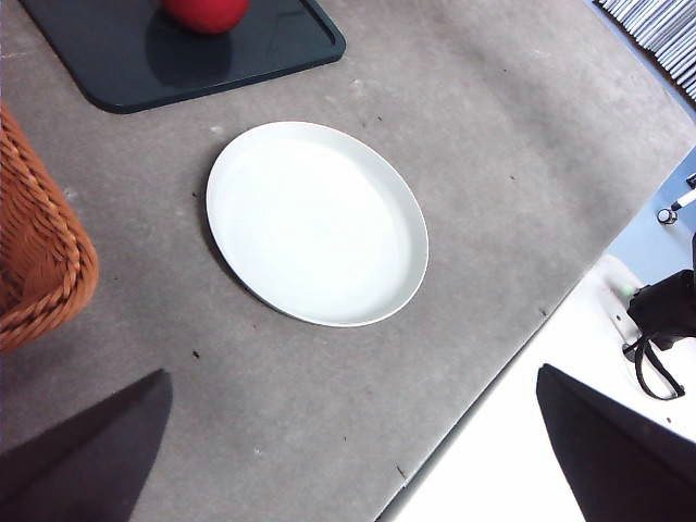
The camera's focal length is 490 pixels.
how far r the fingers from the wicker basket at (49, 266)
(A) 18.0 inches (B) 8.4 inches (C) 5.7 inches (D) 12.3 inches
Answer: B
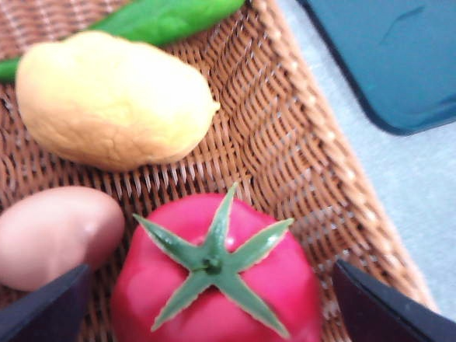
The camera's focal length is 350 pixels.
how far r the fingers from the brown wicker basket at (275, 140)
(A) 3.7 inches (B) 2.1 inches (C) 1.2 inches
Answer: A
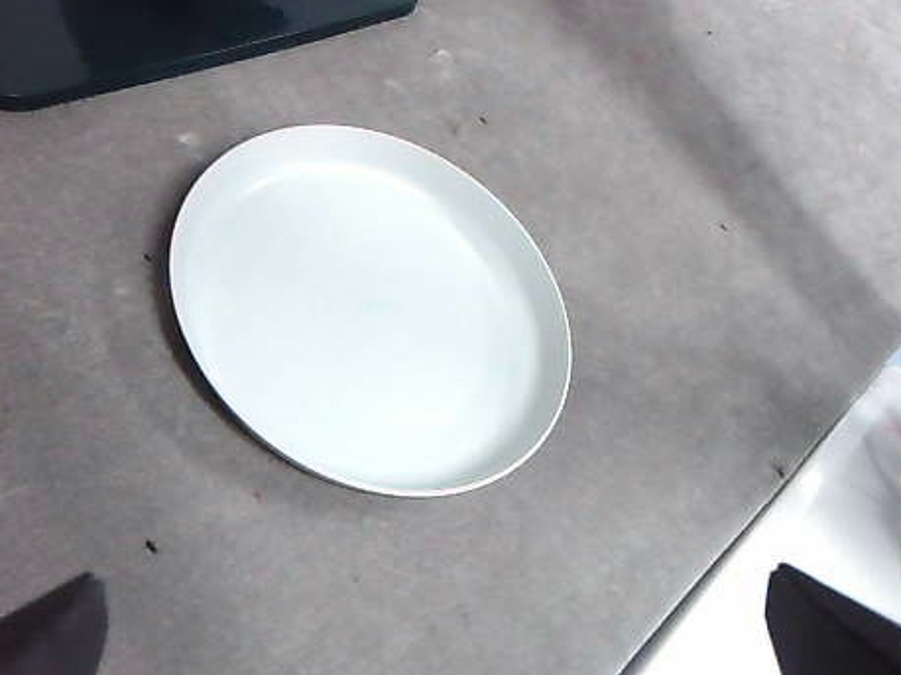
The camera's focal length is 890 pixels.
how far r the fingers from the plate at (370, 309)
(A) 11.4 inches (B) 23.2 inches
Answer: A
